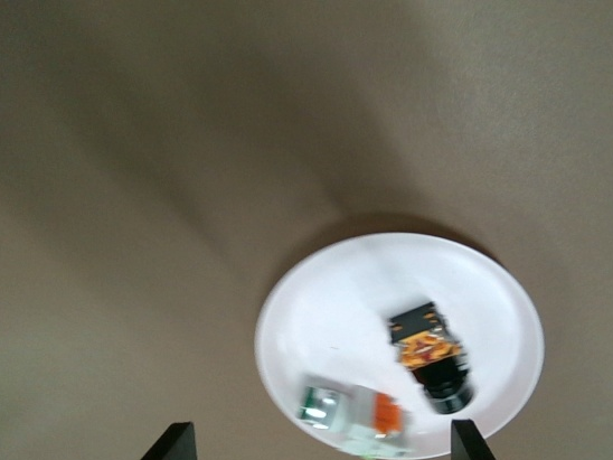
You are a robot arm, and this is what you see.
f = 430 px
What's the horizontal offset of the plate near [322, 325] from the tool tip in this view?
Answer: left: 0.8 centimeters
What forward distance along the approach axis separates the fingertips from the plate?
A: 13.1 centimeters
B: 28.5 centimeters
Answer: A
